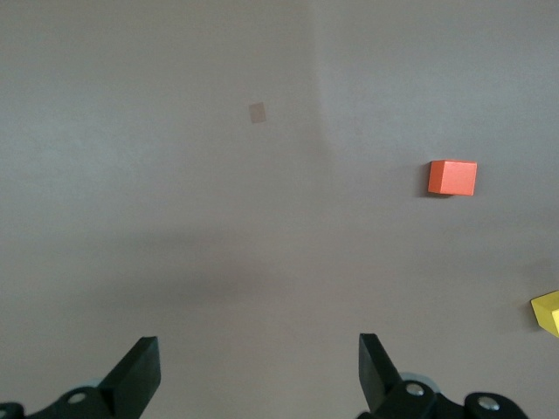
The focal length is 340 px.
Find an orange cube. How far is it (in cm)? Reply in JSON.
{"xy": [452, 176], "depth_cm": 48.6}
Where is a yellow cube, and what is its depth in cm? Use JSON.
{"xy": [546, 305], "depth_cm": 52.9}
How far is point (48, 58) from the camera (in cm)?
52.7
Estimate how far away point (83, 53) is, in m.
0.524
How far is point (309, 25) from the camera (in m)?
0.509
